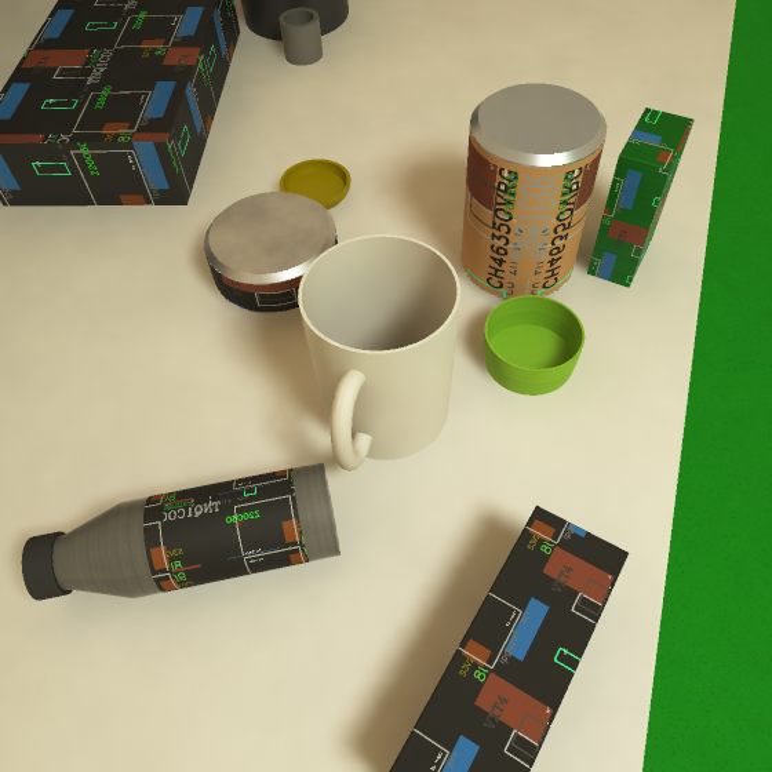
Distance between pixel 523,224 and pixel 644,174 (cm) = 7
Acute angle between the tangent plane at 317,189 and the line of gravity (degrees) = 90
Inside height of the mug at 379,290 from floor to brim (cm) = 9
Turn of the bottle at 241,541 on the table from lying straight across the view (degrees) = 12
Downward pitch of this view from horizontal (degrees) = 54
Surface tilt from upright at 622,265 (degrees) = 0
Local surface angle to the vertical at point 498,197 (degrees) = 0
